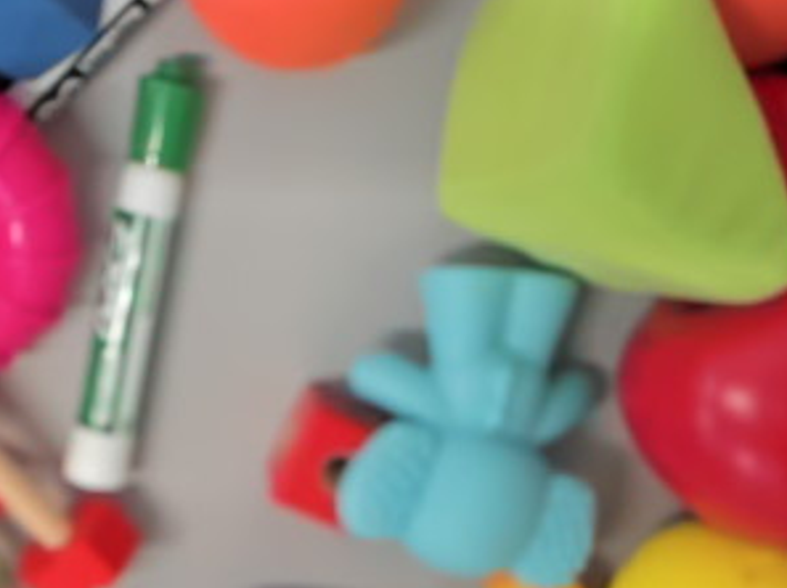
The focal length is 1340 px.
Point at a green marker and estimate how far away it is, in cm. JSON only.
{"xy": [128, 279], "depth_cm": 37.7}
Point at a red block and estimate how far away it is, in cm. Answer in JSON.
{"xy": [316, 454], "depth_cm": 37.9}
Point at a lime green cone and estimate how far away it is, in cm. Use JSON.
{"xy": [608, 104], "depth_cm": 30.3}
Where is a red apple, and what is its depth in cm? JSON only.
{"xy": [780, 409], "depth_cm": 34.2}
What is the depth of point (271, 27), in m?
0.330
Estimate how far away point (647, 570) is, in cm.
38.8
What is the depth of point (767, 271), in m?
0.326
